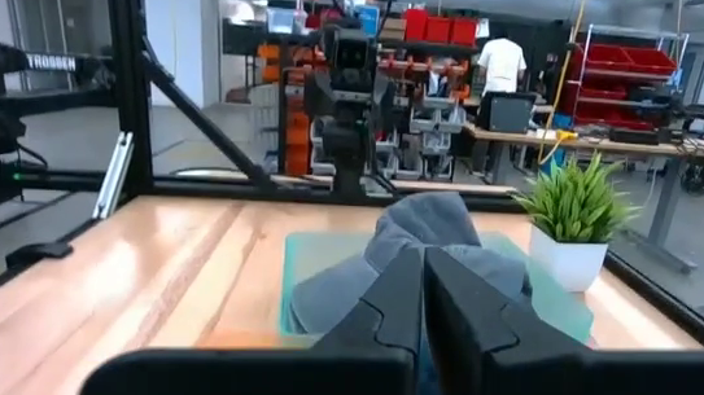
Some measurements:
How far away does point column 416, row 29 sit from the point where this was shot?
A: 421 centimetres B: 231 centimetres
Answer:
B
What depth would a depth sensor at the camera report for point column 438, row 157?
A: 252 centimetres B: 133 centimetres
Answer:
A
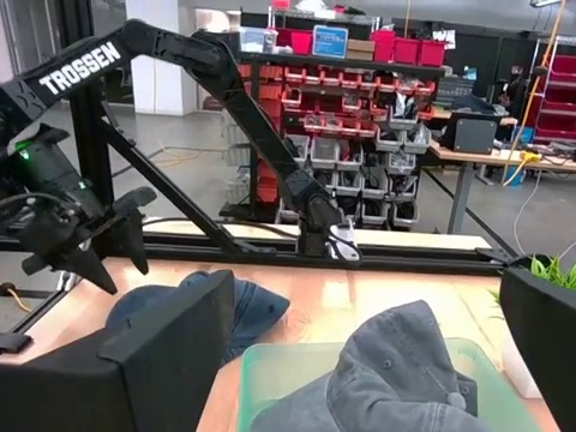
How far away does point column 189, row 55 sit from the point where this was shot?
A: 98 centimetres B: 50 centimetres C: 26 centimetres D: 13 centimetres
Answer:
B
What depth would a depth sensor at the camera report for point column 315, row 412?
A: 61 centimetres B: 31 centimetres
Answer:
B
